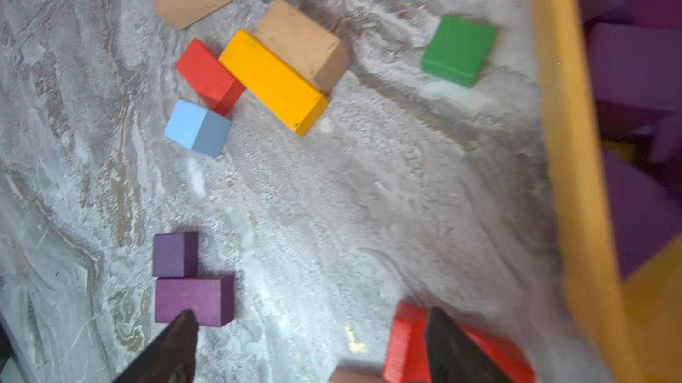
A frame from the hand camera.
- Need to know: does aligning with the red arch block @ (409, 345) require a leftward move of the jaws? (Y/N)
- N
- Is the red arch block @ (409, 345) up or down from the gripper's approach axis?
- down
